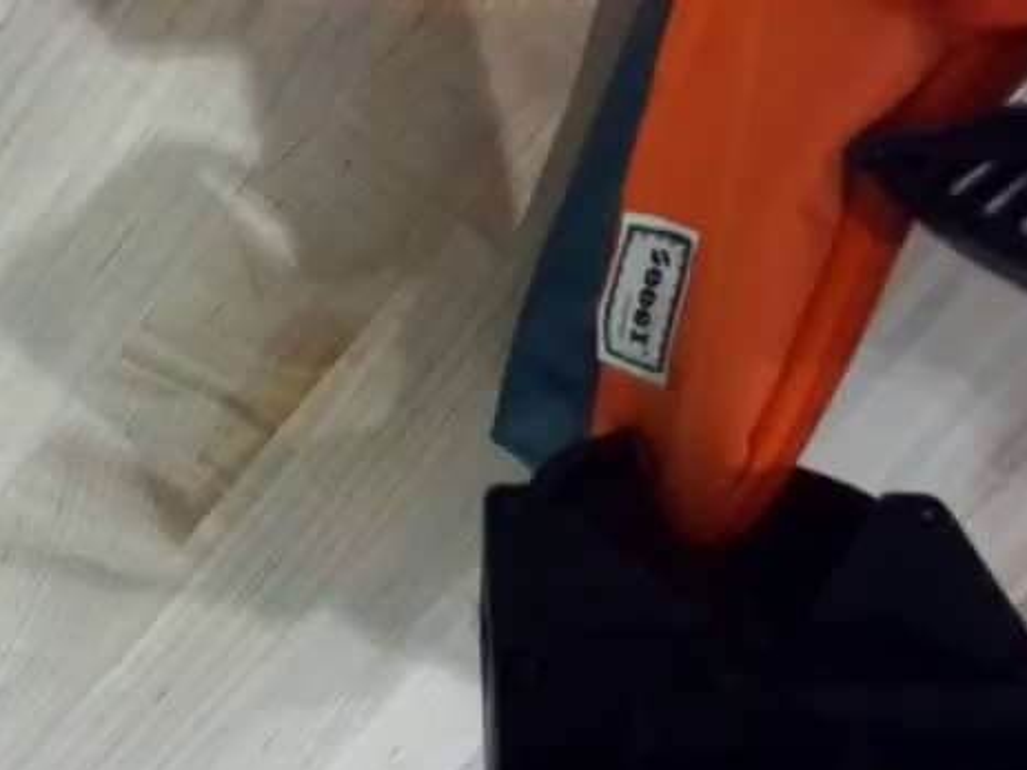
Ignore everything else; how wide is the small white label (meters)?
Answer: 0.018 m.
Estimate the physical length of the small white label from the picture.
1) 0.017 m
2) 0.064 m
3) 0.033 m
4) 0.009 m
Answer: 3
